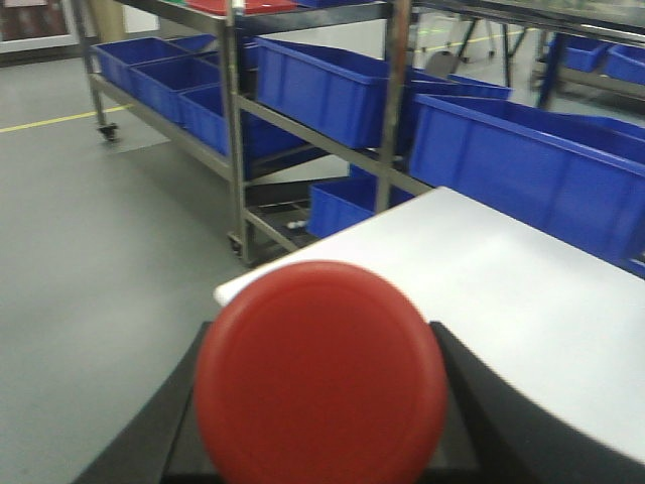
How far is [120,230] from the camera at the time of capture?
2112 mm

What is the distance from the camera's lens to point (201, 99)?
205.1cm

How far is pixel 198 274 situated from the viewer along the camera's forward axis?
186.5 cm

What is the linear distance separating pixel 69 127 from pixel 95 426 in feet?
7.500

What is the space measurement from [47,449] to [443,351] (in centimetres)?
145.1

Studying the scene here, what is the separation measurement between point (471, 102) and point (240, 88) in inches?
29.08

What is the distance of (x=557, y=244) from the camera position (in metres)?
0.777

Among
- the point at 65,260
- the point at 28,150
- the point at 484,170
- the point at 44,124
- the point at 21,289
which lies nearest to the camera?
the point at 484,170

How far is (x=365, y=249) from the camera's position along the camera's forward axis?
2.496ft

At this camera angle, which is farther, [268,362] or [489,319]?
[489,319]

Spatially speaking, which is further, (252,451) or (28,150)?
(28,150)

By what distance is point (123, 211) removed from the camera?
2250 mm

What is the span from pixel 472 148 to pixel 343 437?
3.100ft

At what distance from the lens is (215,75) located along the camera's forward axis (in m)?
2.339

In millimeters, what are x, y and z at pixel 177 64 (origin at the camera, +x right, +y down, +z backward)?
(-691, -788, -2415)

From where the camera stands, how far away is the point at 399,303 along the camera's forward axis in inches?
3.48

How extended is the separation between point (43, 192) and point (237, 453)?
2.641 meters

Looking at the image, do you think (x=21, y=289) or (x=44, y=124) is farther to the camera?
(x=44, y=124)

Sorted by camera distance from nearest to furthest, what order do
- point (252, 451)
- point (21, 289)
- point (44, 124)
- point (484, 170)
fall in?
1. point (252, 451)
2. point (484, 170)
3. point (21, 289)
4. point (44, 124)

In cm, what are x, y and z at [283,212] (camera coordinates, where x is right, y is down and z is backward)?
(-14.4, -5.8, -190.3)

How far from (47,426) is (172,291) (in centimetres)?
57.8

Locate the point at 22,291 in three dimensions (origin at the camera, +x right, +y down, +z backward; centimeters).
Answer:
(-104.4, 22.6, -176.2)

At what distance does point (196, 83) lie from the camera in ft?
8.150
